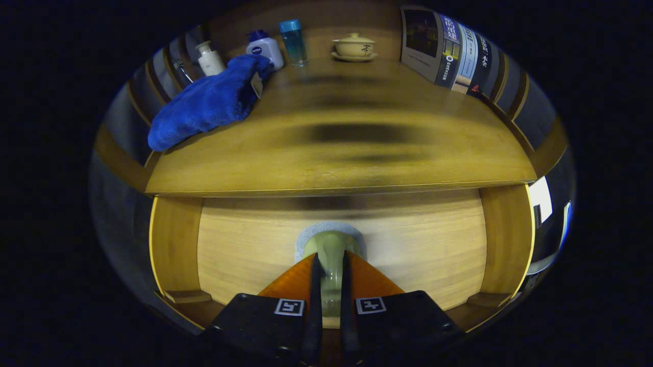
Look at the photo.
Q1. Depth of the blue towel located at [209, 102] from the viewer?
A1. ~110 mm

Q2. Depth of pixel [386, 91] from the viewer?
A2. ~167 mm

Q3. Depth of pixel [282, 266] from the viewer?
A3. ~215 mm

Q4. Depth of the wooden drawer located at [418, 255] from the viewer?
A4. ~202 mm

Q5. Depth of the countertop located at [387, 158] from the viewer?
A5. ~121 mm

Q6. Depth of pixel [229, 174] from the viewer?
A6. ~130 mm

